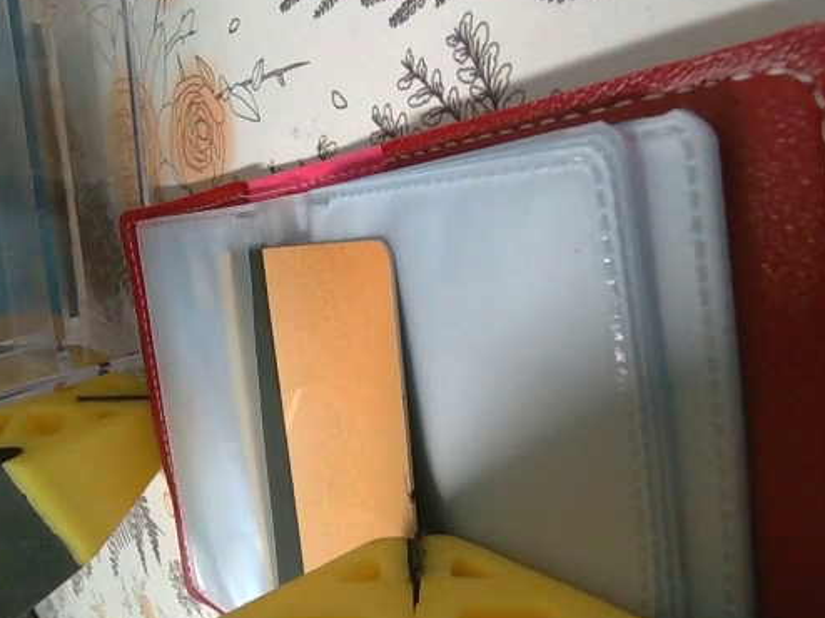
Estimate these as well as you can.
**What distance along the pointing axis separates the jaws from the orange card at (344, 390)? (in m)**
approx. 0.014 m

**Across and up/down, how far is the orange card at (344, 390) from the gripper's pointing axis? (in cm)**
left 1.0 cm and up 2.2 cm

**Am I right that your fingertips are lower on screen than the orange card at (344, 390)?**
yes

